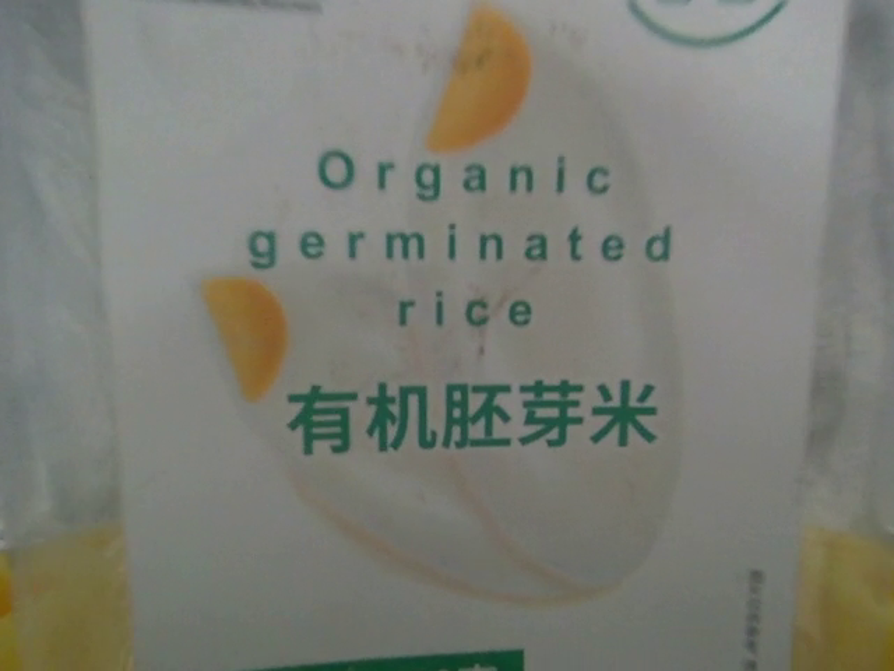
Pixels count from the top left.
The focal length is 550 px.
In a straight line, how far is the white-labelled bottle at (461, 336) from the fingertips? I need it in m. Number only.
0.036
